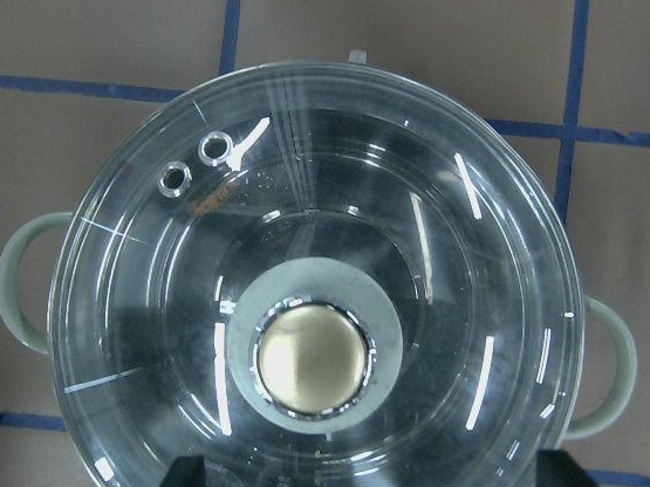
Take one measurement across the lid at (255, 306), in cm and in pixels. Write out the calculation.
Real size ≈ 24.2 cm
Edges: (50, 306), (581, 306)
Apparent size = 581 - 50 = 531 px
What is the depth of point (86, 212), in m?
0.247
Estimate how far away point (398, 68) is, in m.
0.374
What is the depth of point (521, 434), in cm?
25.3
